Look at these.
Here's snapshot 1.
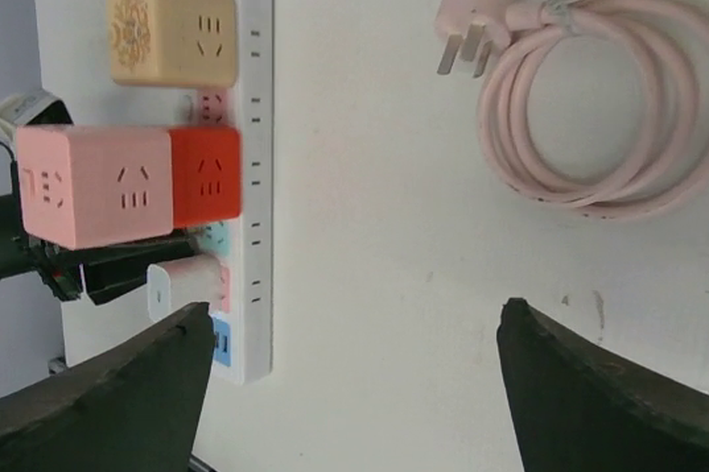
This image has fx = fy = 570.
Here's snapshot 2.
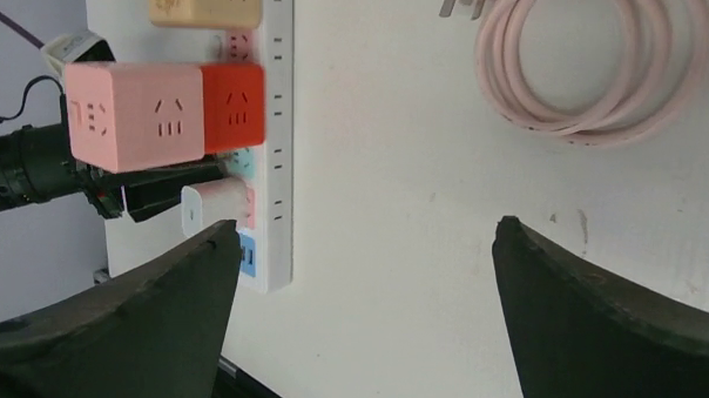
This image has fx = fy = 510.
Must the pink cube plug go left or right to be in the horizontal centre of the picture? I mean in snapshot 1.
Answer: Right
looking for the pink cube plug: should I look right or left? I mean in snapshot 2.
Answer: Left
